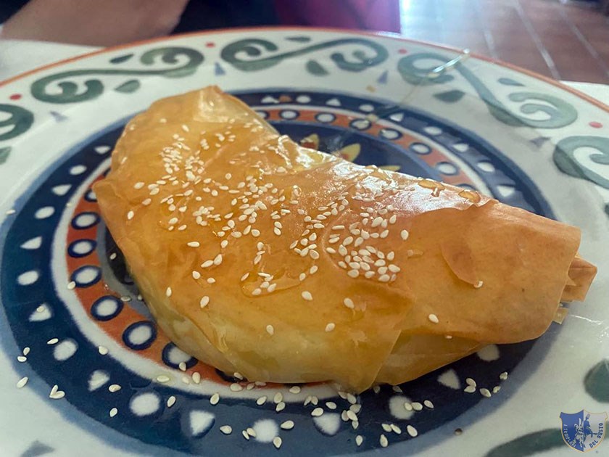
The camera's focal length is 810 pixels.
Measured across, the golden brown pastry comes to 7.1 cm.
